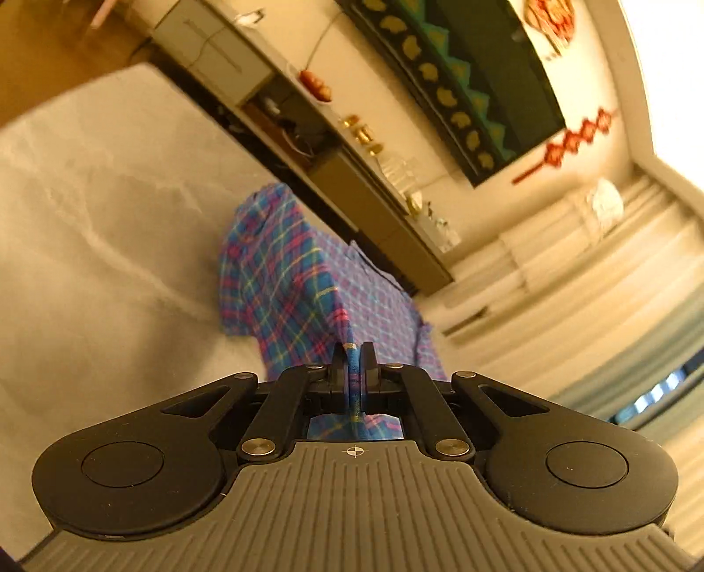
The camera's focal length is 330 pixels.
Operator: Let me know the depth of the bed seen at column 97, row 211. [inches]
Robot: Around 8.3 in
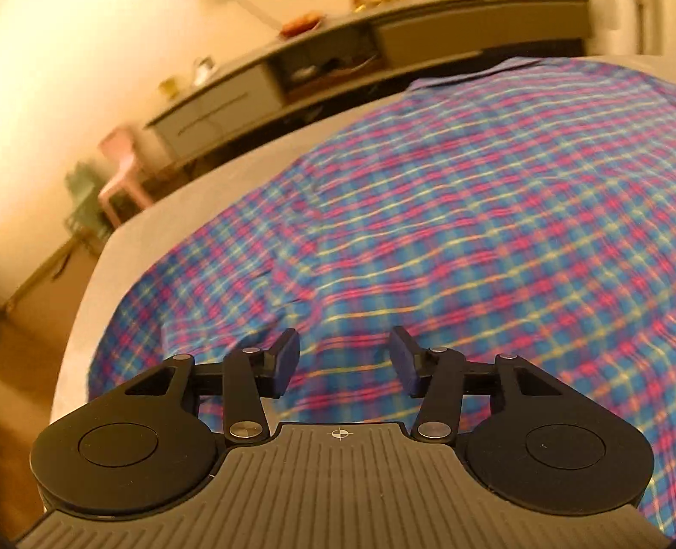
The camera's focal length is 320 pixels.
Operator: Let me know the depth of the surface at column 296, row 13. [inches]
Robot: Around 48.2 in
